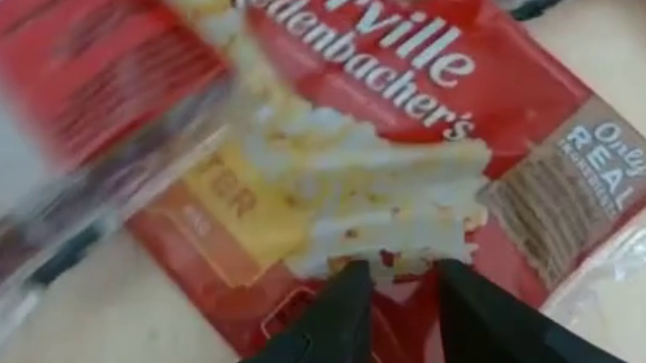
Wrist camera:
Prompt: I need the approach-axis distance from the fingertips to the red popcorn bag at <418, 148>. No need to be exact.
Response: Approximately 2 cm.

Prompt: Move the jaws to point at the red popcorn bag at <418, 148>: how far each way? No need to be exact.
Response: The offset is 0 cm right and 2 cm up.

